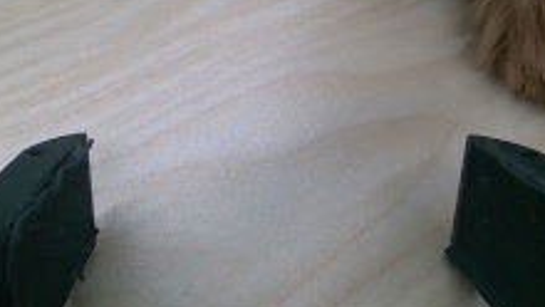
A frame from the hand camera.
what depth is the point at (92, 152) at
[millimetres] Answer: 112 mm
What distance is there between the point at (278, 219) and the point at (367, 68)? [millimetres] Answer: 44 mm
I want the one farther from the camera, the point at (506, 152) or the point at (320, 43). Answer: the point at (320, 43)
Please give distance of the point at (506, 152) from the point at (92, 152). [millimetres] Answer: 79 mm
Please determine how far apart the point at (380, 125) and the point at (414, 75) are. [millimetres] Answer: 17 mm
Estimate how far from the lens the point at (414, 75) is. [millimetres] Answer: 127 mm
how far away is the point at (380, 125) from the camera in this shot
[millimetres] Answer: 120 mm
